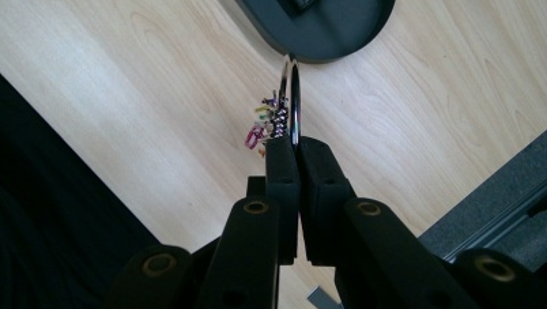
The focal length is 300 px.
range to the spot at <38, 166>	33.8 cm
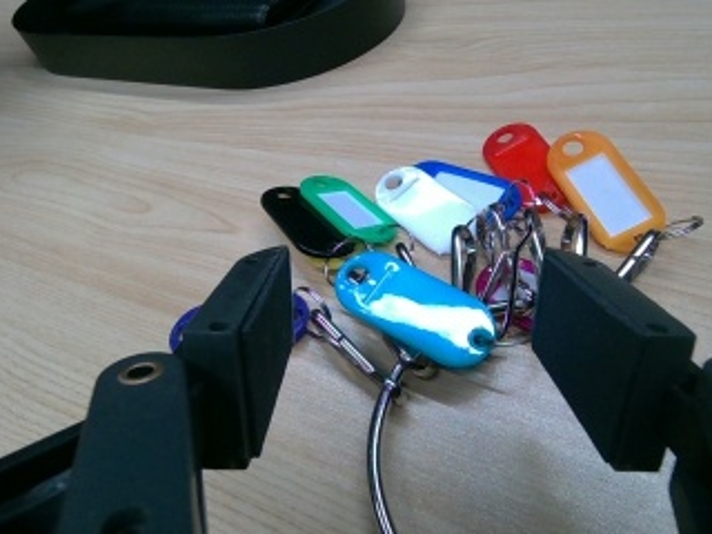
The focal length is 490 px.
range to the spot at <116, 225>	21.3 cm
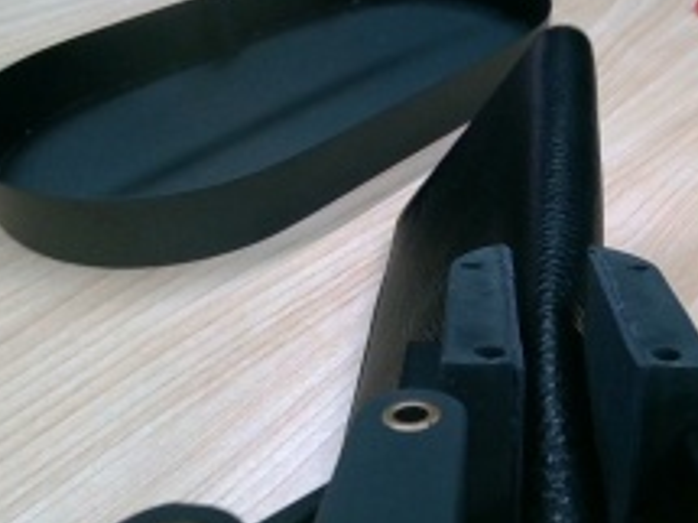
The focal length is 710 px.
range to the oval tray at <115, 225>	26.1 cm
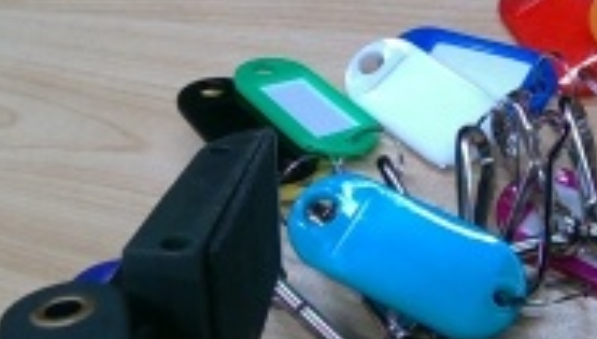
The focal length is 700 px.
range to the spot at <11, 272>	18.1 cm
